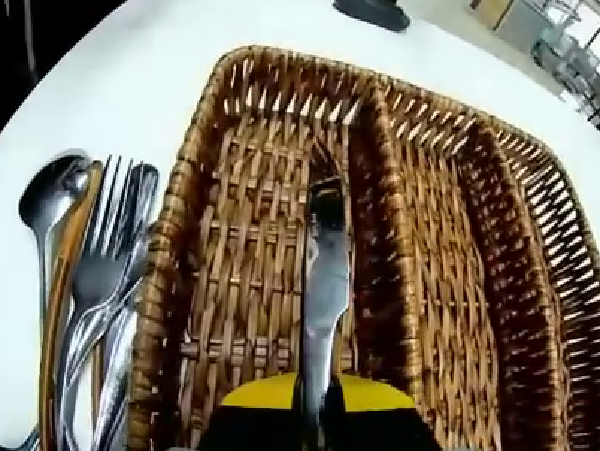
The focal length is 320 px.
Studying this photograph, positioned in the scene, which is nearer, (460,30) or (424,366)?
(424,366)

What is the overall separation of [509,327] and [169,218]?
0.171 m

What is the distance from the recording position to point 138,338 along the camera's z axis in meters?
0.076

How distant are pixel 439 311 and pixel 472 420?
6.2 cm

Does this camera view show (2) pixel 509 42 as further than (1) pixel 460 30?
Yes

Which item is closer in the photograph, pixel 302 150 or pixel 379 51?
pixel 302 150

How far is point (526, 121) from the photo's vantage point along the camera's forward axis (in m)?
0.311

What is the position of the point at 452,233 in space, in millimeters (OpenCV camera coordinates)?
(92, 4, 176)

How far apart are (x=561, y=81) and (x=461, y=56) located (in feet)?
18.221

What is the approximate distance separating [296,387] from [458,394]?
8.9 cm

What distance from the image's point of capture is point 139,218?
0.467 ft

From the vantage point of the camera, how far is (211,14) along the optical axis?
26.7 cm

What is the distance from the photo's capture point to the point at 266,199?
0.529ft

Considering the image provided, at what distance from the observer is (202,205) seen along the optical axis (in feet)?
0.474

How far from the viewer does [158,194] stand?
0.152 metres

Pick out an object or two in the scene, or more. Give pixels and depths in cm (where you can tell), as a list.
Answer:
- basket (267, 58): 15.5 cm
- silver knife (323, 282)

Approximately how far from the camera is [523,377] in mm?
118

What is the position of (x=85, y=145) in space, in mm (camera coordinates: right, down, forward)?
(-133, -51, 159)
